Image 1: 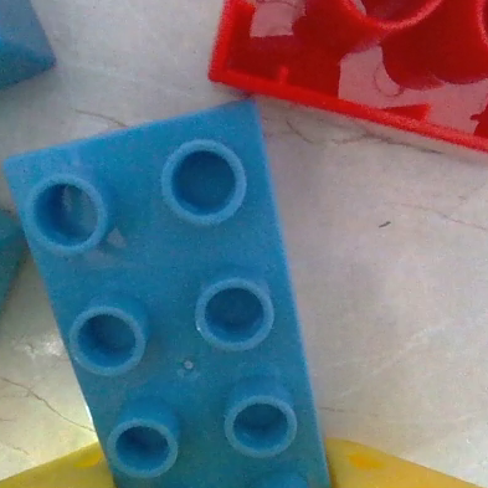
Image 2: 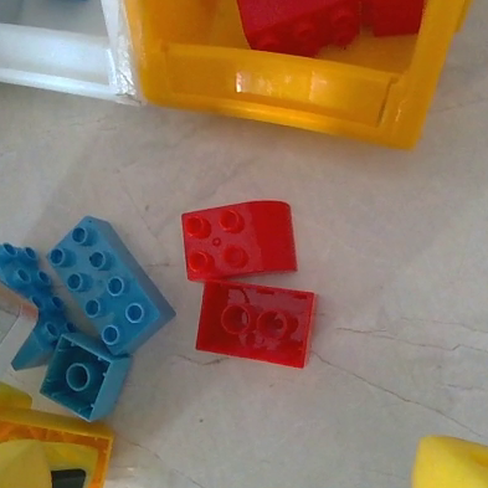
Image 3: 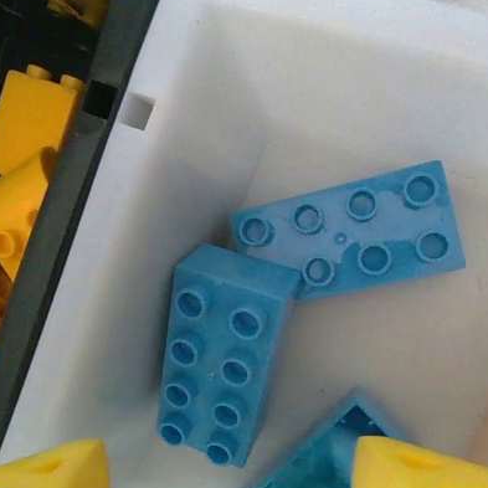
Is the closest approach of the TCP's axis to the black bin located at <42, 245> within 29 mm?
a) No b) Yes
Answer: a
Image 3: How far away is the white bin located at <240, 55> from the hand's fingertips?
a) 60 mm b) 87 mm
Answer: b
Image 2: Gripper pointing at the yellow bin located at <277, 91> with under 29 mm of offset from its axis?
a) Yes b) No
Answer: b
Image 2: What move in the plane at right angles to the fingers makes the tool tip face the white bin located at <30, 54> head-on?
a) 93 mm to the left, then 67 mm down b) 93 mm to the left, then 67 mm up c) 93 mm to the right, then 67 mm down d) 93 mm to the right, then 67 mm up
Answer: b
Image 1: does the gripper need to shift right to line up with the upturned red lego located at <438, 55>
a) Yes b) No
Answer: a
